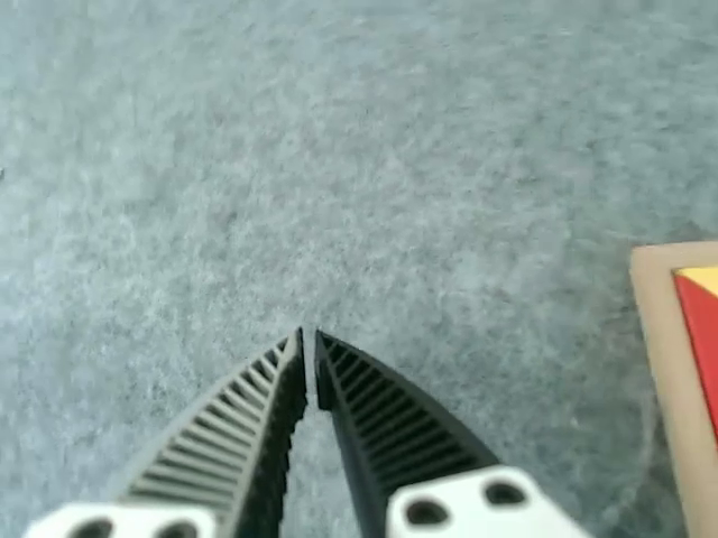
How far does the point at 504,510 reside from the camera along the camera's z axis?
0.072 m

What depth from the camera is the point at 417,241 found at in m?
0.209

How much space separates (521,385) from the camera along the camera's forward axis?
180 millimetres

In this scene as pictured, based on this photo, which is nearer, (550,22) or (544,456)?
(544,456)

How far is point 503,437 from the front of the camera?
17.4 centimetres

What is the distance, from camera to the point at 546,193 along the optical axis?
0.206 metres

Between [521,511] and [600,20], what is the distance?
0.236m

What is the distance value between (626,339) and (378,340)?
88 millimetres

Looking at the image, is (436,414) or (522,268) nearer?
(436,414)

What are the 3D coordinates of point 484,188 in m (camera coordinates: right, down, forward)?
(0.056, -0.031, 0.212)

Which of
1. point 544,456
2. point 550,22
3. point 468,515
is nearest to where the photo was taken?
point 468,515

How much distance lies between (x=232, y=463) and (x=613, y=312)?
0.498 feet

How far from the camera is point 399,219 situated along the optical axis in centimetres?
21.5

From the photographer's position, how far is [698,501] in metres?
0.142

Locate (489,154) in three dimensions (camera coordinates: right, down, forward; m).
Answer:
(0.060, -0.047, 0.217)

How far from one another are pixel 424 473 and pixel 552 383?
0.111 metres

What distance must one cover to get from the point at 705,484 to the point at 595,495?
0.033 m

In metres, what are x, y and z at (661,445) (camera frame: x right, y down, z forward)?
(0.102, 0.059, 0.167)

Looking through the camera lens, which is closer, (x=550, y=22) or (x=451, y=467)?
(x=451, y=467)

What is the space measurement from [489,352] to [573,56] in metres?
0.141

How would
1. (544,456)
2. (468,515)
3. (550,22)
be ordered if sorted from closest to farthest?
1. (468,515)
2. (544,456)
3. (550,22)

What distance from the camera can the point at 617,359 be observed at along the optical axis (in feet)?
0.585

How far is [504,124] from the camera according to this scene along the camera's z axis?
221mm
